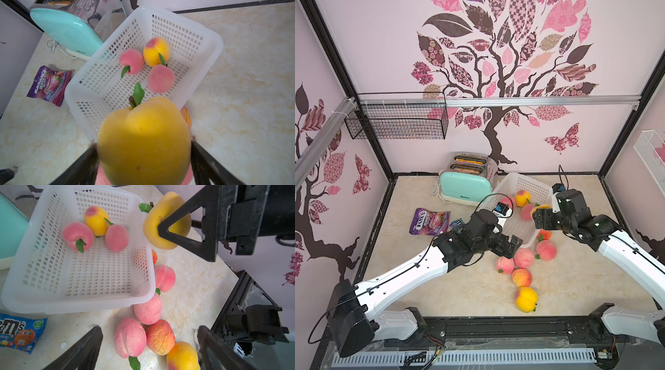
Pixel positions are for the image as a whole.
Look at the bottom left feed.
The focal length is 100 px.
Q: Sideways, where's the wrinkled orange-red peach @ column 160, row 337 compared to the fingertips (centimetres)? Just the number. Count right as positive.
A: 2.8
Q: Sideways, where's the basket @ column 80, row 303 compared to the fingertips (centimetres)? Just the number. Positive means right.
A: -12.4
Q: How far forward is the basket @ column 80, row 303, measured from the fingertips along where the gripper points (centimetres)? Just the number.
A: 8.2
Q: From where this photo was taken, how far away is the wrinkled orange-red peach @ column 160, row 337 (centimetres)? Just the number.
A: 24.3
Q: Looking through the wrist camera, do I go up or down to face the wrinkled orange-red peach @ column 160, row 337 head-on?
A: down
